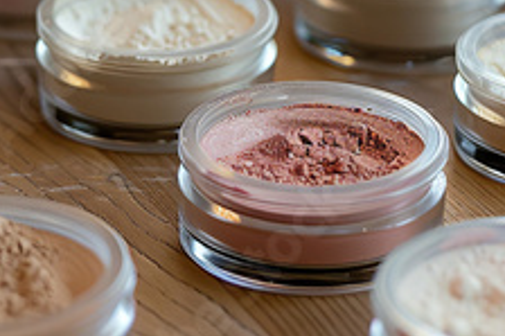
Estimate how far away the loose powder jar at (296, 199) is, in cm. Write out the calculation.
Edge pixels: (177, 187), (447, 187)
Physical span: about 4.9 cm
Span in the image = 447 - 177 = 270 px
Focal length: about 1810 px
Distance = focal length * physical span / span in the image = 1810 * 4.9 / 270 = 32.8 cm
